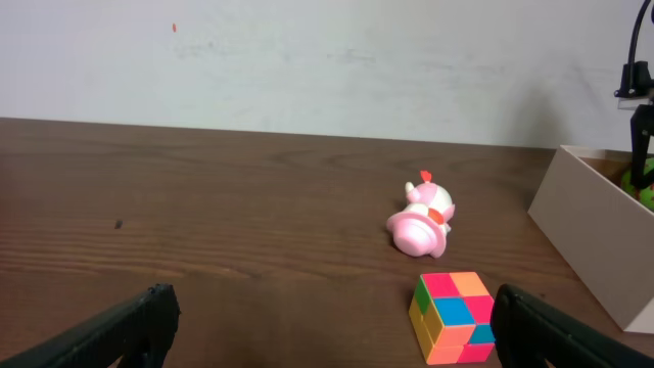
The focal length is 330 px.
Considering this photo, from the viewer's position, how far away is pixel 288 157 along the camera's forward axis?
0.529m

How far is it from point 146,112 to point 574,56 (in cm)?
74.5

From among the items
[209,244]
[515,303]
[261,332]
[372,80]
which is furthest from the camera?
[372,80]

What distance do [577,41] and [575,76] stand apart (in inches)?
2.37

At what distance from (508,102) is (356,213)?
38.9 centimetres

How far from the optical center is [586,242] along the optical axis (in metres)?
0.346

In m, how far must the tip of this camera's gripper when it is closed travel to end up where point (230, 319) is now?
0.214

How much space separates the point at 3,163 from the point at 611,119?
1.002m

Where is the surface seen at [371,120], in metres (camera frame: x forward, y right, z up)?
(0.605, 0.076, 0.118)

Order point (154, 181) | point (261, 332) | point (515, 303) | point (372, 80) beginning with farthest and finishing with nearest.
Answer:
1. point (372, 80)
2. point (154, 181)
3. point (261, 332)
4. point (515, 303)

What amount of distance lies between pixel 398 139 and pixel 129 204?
0.450 metres

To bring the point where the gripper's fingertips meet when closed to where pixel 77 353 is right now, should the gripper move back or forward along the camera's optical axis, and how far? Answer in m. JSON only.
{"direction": "back", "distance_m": 0.033}

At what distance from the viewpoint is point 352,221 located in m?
0.405

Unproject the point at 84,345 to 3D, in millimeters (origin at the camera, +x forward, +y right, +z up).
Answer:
(63, -47, -31)

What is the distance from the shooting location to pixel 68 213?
0.372m

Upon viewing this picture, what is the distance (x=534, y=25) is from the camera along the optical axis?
1.743 ft

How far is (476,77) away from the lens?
57.2 cm

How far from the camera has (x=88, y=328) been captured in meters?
0.067

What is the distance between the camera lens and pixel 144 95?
1.847 ft

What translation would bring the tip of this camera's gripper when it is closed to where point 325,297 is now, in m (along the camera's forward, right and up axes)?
(0.208, -0.003, -0.070)

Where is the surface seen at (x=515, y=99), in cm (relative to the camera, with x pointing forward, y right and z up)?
(59.6, 33.6, 15.4)

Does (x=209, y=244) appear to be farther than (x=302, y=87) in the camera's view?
No

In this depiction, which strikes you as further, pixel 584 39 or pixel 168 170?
pixel 584 39

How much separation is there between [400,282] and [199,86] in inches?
17.94

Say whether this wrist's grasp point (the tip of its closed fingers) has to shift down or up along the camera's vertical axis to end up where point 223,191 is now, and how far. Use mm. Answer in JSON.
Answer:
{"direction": "up", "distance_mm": 25}

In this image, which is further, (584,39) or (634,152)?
(584,39)

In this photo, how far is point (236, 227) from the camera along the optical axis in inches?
14.89
